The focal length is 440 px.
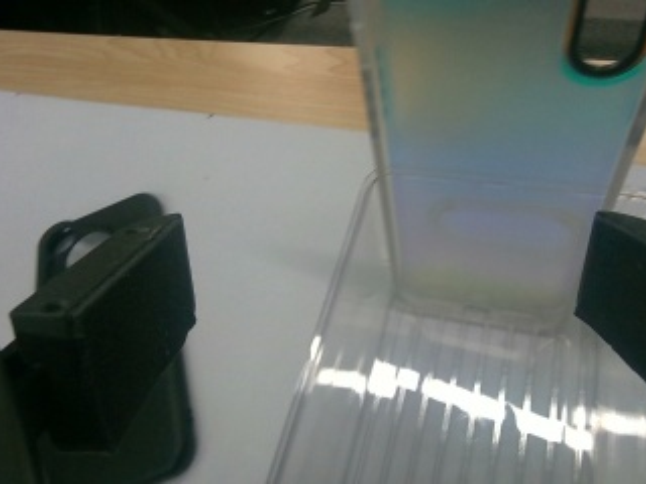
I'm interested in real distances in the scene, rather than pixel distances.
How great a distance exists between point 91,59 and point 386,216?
0.396 metres

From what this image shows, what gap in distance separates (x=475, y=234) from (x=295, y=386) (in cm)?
10.6

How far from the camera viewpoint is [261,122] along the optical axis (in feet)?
0.983

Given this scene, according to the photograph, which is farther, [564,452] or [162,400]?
[162,400]

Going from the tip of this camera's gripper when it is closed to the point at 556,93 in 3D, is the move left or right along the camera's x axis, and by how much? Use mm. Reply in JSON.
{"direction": "right", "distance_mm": 43}

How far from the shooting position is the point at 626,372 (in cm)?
16.6

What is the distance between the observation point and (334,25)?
126.0 centimetres

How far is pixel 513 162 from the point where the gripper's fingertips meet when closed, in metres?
0.055

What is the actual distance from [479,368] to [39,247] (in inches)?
10.12

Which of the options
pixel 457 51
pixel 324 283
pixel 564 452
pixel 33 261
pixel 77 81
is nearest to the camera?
pixel 457 51

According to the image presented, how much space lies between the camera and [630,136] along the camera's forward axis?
11.1 cm

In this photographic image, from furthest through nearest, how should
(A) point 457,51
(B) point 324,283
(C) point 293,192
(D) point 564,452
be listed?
(C) point 293,192
(B) point 324,283
(D) point 564,452
(A) point 457,51

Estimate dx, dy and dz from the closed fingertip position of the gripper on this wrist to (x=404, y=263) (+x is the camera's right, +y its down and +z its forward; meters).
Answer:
(0.019, 0.003, 0.079)

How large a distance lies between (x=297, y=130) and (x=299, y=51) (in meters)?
0.115

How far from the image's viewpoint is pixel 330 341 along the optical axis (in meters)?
0.209

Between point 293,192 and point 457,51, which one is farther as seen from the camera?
point 293,192

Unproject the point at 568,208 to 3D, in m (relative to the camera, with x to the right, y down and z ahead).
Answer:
(0.079, -0.011, 0.136)

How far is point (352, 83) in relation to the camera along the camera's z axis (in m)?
0.328

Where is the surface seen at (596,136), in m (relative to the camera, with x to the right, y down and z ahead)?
(0.074, -0.029, 0.113)

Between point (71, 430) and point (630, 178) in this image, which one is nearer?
point (71, 430)

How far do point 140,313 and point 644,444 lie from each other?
179 mm

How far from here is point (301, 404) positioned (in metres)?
0.197

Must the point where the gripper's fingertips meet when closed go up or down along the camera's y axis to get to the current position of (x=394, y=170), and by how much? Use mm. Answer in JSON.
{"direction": "up", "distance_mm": 31}

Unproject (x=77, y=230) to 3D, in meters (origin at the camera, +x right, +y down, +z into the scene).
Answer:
(-0.147, -0.007, 0.274)

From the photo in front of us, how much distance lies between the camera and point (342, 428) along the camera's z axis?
0.615 ft

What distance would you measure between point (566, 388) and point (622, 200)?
10.1 centimetres

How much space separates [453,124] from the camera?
0.415 ft
